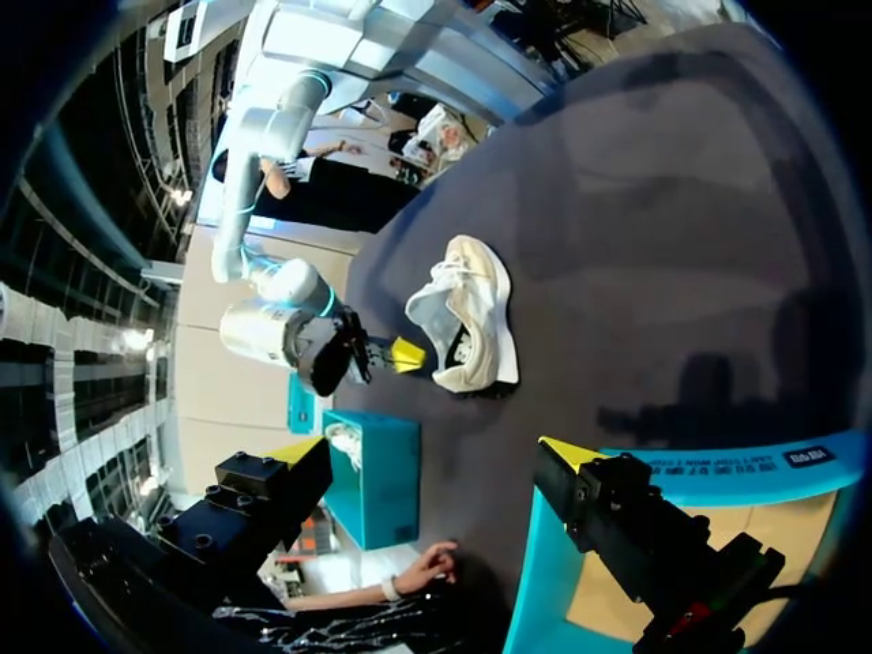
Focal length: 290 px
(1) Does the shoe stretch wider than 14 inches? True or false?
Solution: false
